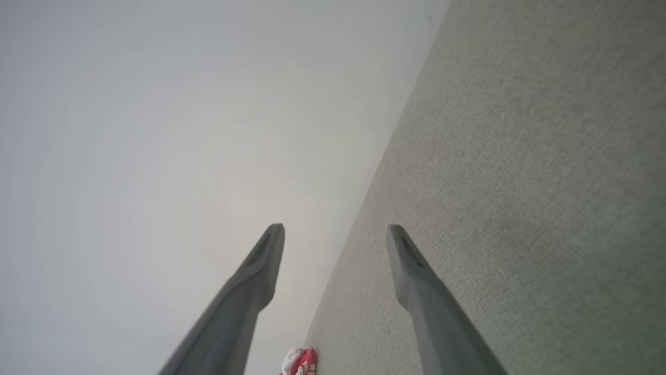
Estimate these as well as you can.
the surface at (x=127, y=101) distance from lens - 0.460 m.
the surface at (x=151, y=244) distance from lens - 0.613 m.
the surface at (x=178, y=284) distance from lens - 0.675 m.
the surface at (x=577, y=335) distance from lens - 0.104 m.
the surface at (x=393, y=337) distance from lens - 0.229 m.
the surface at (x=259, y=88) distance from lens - 0.471 m.
